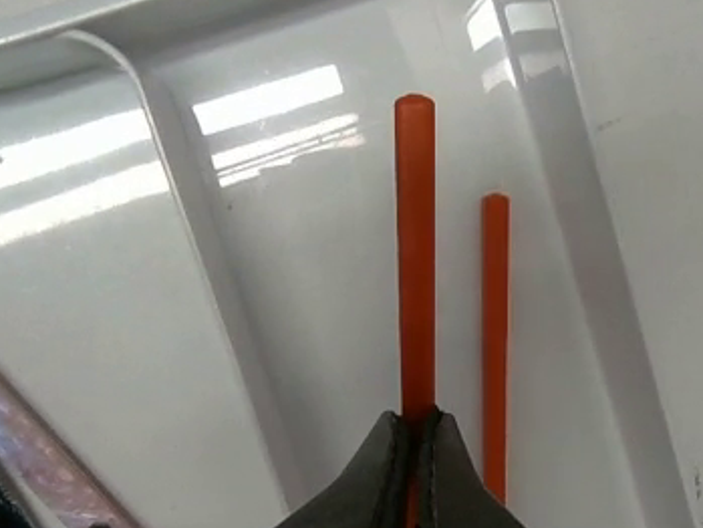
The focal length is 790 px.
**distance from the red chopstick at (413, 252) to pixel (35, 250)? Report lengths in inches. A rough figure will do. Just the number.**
5

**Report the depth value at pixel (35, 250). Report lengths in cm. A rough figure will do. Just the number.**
21

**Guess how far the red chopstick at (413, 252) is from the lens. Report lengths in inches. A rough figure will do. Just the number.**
6

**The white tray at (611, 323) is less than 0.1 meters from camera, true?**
No.

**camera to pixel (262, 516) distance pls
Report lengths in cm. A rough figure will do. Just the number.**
22

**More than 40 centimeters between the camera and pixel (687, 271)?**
No.

